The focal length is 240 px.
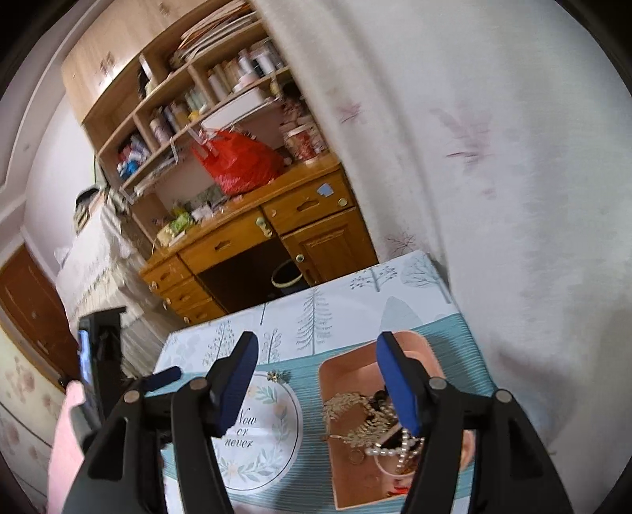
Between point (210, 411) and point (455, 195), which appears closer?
point (210, 411)

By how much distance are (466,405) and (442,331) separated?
245 mm

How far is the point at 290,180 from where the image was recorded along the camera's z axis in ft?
2.986

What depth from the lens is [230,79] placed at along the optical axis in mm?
837

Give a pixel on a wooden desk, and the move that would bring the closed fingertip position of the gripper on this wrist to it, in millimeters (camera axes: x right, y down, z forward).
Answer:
(252, 237), offset (-274, -181, 862)

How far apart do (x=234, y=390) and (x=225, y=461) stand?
302mm

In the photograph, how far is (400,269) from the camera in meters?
0.401

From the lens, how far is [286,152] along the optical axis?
1.212 meters

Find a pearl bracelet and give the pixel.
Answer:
(401, 451)

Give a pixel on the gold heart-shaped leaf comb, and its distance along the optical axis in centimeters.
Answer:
[364, 435], 19.9 centimeters

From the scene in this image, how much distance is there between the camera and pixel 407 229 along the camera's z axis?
59.5 centimetres

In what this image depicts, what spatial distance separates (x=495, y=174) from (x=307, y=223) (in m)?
0.890

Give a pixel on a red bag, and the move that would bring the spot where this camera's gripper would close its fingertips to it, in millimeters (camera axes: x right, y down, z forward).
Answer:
[236, 160], offset (-341, -506, 777)

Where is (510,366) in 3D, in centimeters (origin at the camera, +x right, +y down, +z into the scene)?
(17.8, 8.7, 15.7)

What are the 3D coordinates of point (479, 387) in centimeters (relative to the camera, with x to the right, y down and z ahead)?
(18.3, 13.1, 20.6)

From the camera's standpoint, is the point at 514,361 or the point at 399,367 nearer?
the point at 399,367

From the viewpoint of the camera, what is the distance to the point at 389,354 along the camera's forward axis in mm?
101

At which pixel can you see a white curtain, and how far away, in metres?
[494, 158], 0.089 metres

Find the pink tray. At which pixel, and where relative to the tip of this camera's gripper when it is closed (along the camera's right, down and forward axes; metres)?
(330,380), offset (0.015, 0.097, 0.150)

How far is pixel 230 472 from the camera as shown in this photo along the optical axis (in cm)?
23.7

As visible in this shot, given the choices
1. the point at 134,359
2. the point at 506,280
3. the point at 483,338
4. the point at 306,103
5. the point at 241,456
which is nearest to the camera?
the point at 506,280

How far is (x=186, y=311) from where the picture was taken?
1.261 meters

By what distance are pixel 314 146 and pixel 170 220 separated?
108.2cm
